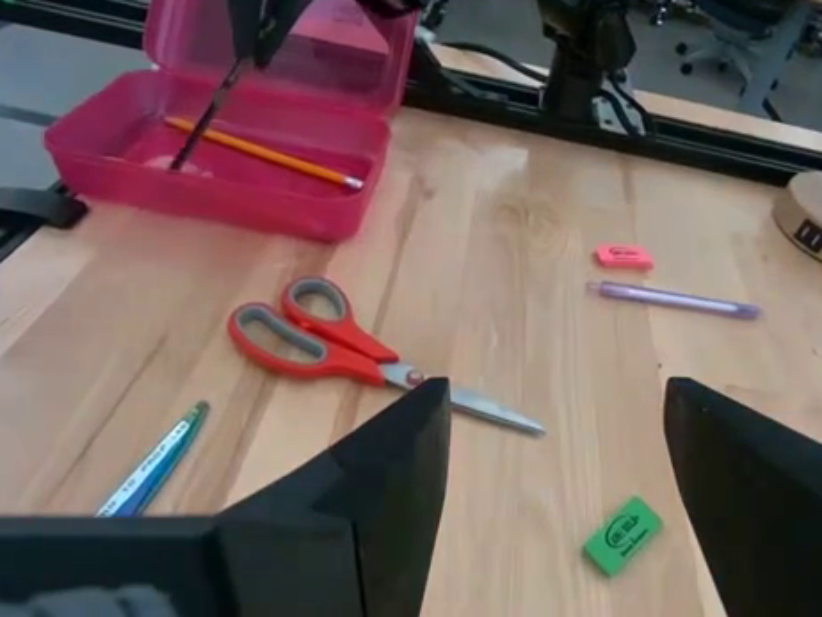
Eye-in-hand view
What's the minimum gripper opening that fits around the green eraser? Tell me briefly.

The green eraser is approximately 2cm in width.

